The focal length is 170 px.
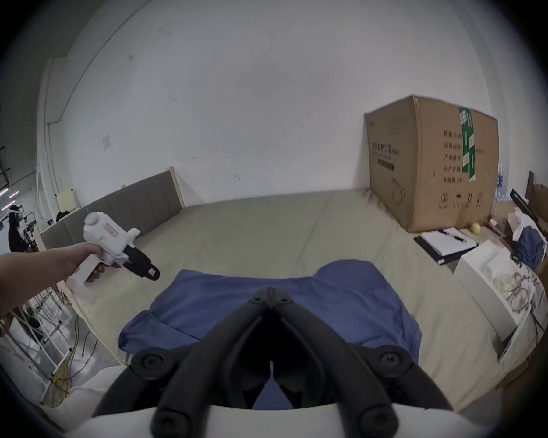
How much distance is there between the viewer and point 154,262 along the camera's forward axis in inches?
24.66

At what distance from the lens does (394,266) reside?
41.2cm

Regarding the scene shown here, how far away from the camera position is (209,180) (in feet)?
4.249

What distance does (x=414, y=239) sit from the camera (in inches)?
19.40

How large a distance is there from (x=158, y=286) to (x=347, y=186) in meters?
1.187

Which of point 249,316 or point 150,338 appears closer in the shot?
point 249,316

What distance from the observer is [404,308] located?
11.07 inches

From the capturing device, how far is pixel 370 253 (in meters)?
0.486

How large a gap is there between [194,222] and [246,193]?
458mm

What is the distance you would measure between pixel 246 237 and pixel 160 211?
879mm

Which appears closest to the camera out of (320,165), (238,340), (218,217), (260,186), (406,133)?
(238,340)

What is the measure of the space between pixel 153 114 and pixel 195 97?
0.495 meters

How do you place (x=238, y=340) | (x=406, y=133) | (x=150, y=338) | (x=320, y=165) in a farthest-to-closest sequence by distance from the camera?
(x=320, y=165) > (x=406, y=133) > (x=150, y=338) > (x=238, y=340)

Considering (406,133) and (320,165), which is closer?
(406,133)

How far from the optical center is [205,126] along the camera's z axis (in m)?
1.108

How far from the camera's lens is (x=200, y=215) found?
1.111 meters

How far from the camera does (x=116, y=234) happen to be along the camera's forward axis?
295 millimetres

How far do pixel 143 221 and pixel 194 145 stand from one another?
69.4 cm

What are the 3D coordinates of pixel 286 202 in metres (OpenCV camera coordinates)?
(0.073, -0.097, 1.033)

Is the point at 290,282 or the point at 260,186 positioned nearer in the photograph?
the point at 290,282

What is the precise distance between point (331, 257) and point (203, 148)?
3.891 ft

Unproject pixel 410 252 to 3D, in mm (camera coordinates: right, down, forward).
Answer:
(437, 109, 440)

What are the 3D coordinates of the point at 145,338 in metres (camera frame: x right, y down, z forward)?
(-0.308, 0.290, 0.273)
